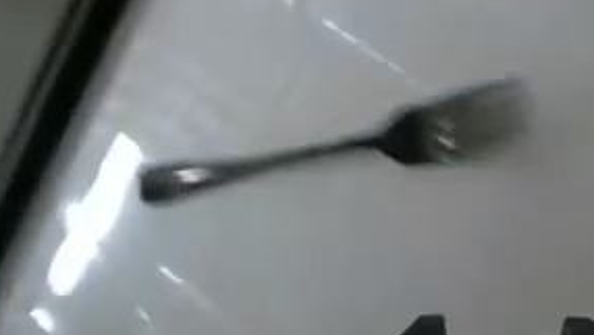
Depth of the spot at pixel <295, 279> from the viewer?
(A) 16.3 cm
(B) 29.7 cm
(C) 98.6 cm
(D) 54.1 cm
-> B
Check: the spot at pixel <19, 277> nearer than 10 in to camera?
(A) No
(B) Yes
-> A
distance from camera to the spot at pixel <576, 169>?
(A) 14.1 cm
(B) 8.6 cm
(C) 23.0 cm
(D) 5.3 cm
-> C
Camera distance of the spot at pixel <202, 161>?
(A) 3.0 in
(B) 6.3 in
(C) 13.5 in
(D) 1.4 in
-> C
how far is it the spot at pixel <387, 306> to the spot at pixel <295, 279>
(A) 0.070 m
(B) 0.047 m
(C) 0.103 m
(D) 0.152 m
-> B
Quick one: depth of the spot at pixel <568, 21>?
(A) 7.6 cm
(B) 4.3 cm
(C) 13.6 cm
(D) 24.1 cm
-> D
